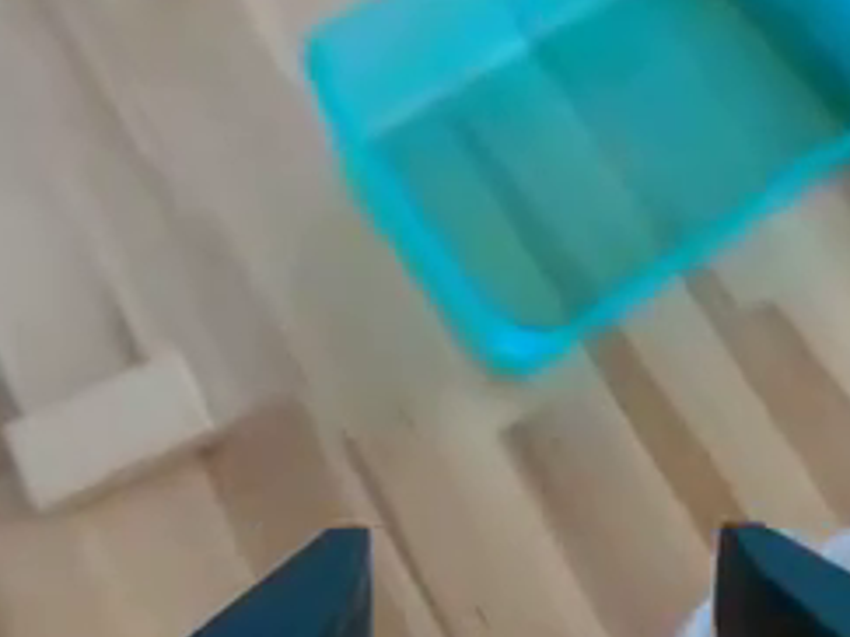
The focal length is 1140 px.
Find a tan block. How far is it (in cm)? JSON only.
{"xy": [131, 425], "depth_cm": 36.5}
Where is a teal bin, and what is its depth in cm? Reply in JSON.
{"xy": [666, 47], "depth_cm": 43.7}
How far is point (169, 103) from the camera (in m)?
0.418
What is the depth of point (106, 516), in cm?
36.9
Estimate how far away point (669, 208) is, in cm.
41.5
